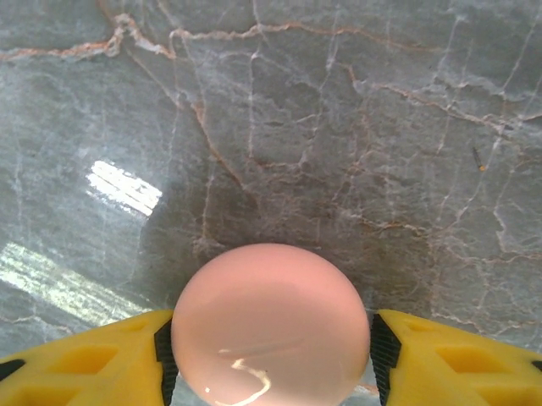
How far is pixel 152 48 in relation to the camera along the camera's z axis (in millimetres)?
73

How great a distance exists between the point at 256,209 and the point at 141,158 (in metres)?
0.03

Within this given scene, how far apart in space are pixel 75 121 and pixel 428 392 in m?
0.10

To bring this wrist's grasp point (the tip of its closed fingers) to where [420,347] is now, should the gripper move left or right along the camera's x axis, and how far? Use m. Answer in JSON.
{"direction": "right", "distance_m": 0.030}

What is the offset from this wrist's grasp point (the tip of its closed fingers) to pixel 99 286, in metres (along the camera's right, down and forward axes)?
(-0.052, -0.010, 0.003)

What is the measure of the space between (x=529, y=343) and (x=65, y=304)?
0.448 feet

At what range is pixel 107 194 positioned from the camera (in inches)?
3.39

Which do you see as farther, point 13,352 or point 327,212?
point 13,352

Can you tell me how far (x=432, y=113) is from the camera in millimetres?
74

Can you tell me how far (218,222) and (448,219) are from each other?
5.8 centimetres

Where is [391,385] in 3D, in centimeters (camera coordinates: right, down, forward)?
(2.8, 4.4, 7.8)

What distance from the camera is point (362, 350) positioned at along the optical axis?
0.08 metres

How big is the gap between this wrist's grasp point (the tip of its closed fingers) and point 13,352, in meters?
0.09

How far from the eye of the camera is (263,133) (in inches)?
3.06

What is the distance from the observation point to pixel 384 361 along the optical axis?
83mm

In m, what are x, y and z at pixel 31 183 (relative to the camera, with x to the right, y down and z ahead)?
(-0.064, -0.005, 0.086)

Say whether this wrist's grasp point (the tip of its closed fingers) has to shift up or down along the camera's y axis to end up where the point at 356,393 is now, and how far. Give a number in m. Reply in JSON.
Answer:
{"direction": "down", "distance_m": 0.026}

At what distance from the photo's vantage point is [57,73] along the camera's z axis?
7.6 centimetres

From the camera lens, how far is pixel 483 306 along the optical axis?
9.0 cm

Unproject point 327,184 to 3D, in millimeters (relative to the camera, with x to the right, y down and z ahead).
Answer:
(13, -4, 81)

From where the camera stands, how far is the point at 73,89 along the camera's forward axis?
77 millimetres

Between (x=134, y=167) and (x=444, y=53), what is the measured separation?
0.249 feet

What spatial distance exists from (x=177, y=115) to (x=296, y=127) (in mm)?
28

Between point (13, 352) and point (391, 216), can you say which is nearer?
point (391, 216)

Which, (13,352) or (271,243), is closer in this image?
(271,243)
